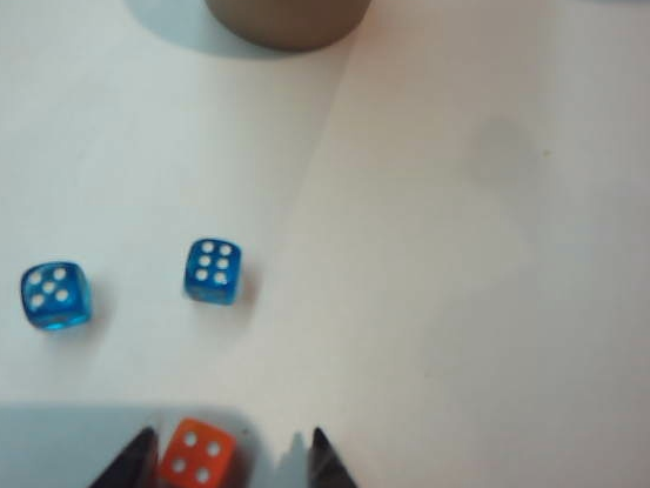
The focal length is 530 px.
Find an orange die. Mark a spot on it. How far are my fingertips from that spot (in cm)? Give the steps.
Where the fingertips would meet: pixel (231, 449), depth ≈ 9.5 cm
Orange die: pixel (199, 459), depth ≈ 10.2 cm
Forward = object depth − fingertip depth = 10.2 − 9.5 = 0.7 cm
Right of the fingertips ≈ -0.7 cm
Down from the fingertips ≈ 0.5 cm
Total distance = √(forward² + right² + down²) = √(0.7² + (-0.7)² + 0.5²) = 1.1 cm
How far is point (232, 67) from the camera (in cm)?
15.5
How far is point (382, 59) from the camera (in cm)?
16.2
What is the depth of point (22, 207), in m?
0.132
